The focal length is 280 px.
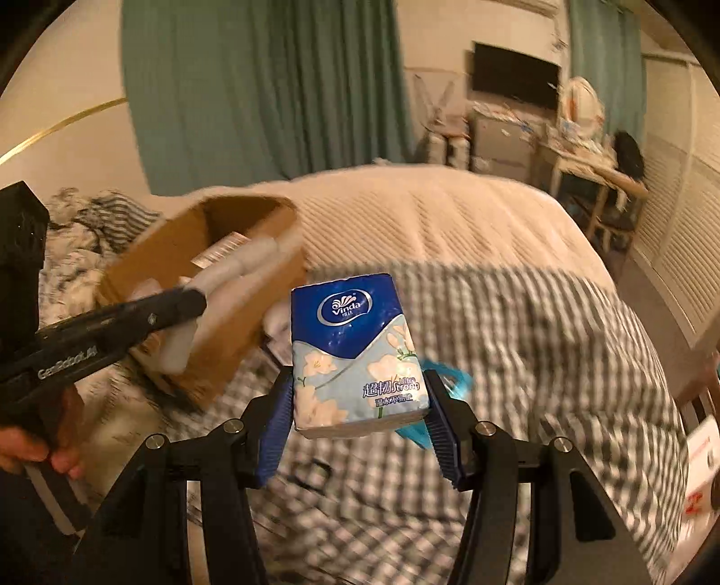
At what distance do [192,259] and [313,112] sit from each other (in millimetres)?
2248

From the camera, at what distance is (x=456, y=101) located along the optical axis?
1.668m

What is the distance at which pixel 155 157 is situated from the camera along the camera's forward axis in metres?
0.863

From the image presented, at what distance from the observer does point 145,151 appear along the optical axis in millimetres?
796

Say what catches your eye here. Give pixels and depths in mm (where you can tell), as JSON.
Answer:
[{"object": "checked blanket", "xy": [518, 342], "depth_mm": 311}, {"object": "blue Vinda tissue pack", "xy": [355, 355], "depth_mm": 108}, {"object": "box", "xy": [215, 323], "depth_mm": 272}, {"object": "beige quilt", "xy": [427, 211], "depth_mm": 485}, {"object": "wall TV", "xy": [515, 74]}, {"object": "desk", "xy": [596, 162]}]

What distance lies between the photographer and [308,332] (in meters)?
0.116

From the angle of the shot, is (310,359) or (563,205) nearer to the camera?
(310,359)

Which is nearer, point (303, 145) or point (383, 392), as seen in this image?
point (383, 392)

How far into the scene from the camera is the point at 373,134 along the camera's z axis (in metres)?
2.049

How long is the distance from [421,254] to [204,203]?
1.338ft

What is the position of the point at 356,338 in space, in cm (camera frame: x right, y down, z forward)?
(-0.1, 1.5, 11.2)

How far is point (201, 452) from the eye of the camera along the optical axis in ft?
0.210

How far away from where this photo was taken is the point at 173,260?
395mm

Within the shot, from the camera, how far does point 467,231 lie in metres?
0.463

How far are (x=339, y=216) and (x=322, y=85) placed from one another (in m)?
2.157

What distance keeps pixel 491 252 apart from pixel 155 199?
1147 mm

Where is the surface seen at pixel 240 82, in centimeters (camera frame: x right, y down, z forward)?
(-75.8, -140.7, 123.6)

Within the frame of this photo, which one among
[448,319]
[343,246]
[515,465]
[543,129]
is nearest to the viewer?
[515,465]
